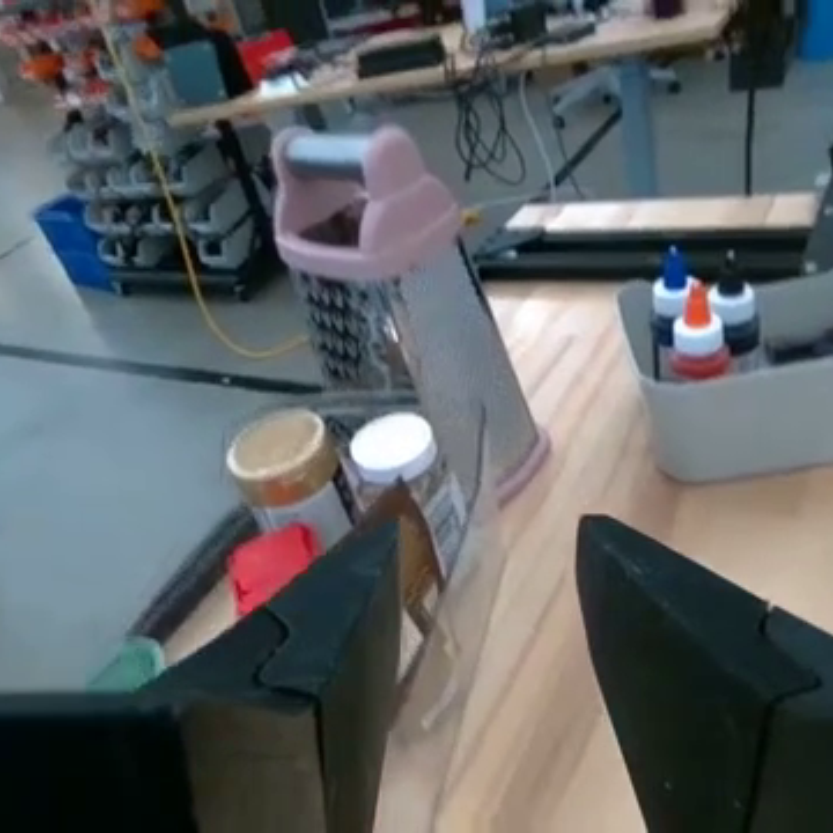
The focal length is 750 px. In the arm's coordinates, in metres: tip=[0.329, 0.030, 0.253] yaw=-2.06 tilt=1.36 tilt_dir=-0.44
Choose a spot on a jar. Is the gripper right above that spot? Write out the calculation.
Jar: at (283, 461)
Going straight down, the gripper lands: below the picture
Error right in the picture ~ -0.118 m
Error up in the picture ~ 0.250 m
Picture right, in the arm's axes = (cos(yaw), sin(yaw)) = (cos(-2.06), sin(-2.06)) = (-0.470, -0.883)
Picture up, in the arm's axes = (-sin(yaw), cos(yaw)) = (0.883, -0.470)
Move = error right * picture right + error up * picture up = -0.118 * (-0.470, -0.883) + 0.250 * (0.883, -0.470) = (0.276, -0.013) m
New position = tip + move = (0.329, 0.030) + (0.276, -0.013) = (0.605, 0.017) m
Length of the move = sqrt(0.276**2 + (-0.013)**2) = 0.276 m
Lined up (within 0.02 m)? 0.276 >= 0.02, so no
